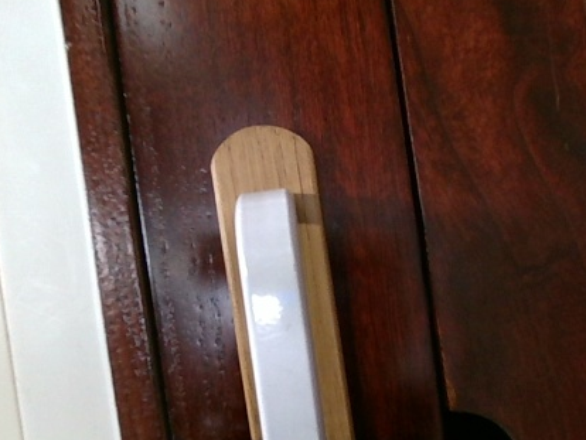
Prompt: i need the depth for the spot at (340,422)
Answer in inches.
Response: 5.8

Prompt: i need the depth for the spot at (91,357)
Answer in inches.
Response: 6.4

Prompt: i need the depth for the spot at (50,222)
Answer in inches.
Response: 6.5

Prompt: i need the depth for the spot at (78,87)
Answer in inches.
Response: 6.5

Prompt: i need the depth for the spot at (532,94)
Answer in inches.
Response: 6.2

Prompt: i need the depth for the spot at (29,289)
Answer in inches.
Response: 6.5

